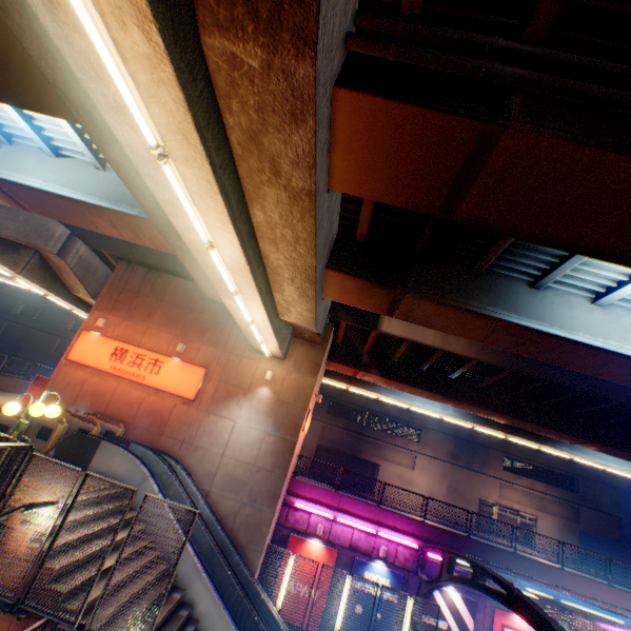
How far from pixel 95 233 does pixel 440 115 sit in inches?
811

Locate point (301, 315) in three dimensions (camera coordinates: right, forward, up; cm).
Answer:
(-47, 1173, -1)

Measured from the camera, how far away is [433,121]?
16.0 feet

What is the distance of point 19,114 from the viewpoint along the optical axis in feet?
32.6

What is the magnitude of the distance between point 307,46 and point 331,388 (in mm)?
39070

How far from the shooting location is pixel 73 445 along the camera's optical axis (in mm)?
11297

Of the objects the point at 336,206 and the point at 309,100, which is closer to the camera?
the point at 309,100

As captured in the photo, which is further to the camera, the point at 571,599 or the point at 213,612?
the point at 571,599

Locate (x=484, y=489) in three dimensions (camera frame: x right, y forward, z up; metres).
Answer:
(18.76, 36.90, -19.37)

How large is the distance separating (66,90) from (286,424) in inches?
537

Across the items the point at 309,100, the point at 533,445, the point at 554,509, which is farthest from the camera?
the point at 554,509

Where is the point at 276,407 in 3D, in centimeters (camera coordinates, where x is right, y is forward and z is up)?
(-184, 1597, -435)

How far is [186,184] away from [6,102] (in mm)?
5568

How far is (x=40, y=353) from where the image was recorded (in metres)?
42.2

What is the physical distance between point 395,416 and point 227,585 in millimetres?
30998

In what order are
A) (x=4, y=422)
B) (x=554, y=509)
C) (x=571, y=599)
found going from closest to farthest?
(x=4, y=422), (x=571, y=599), (x=554, y=509)

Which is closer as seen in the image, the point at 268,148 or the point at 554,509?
the point at 268,148

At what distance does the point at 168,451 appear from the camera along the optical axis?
15.3 meters

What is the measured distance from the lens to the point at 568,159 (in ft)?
15.5

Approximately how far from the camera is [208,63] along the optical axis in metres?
4.26

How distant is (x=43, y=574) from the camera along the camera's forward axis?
672 cm

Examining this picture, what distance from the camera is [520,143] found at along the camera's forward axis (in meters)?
4.75

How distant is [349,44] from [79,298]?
22694 millimetres
